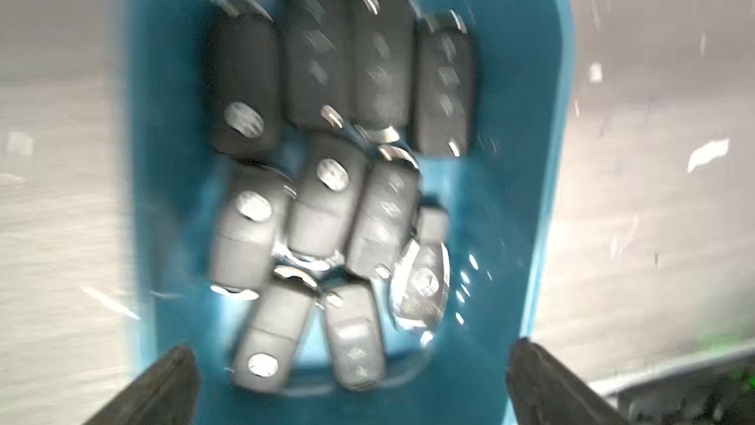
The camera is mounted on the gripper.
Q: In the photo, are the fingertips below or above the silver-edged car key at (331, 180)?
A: Below.
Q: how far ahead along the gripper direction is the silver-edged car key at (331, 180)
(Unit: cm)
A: ~8.7 centimetres.
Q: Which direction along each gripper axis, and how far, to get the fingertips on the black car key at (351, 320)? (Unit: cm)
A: Right 0.3 centimetres, down 5.7 centimetres, forward 6.5 centimetres.
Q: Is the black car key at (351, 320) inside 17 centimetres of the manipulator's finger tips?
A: Yes.
